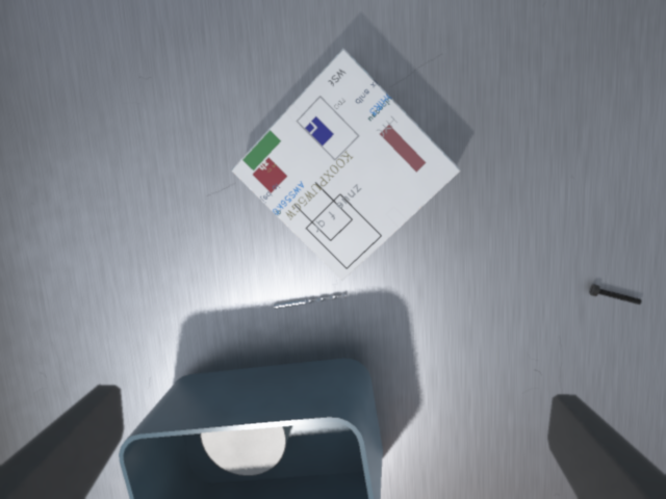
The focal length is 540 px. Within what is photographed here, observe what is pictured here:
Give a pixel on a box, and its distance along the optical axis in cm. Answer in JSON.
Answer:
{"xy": [344, 166], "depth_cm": 31.6}

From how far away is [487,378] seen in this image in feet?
1.195

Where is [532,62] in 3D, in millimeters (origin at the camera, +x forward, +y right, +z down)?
(316, 116, -109)

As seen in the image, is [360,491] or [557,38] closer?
[557,38]

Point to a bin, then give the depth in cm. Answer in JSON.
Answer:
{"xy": [259, 404], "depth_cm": 32.6}

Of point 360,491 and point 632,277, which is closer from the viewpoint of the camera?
point 632,277

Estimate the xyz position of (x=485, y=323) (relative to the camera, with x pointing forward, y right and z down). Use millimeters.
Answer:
(356, 100, 49)

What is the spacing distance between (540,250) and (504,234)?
25mm

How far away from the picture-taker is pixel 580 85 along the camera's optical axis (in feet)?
1.037

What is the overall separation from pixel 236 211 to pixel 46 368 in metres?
0.193

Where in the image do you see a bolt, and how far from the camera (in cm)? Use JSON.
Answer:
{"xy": [597, 291], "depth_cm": 33.5}

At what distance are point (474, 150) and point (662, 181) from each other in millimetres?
112

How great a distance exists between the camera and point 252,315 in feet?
1.227

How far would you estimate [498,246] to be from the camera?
1.126ft

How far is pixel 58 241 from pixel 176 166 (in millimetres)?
104

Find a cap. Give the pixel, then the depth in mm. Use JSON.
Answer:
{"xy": [247, 448], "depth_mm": 370}

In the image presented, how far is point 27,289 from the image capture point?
0.390m

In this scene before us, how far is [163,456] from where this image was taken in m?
0.368

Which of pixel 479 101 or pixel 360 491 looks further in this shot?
pixel 360 491

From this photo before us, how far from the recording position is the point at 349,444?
385 millimetres

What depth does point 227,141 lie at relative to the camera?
1.143ft
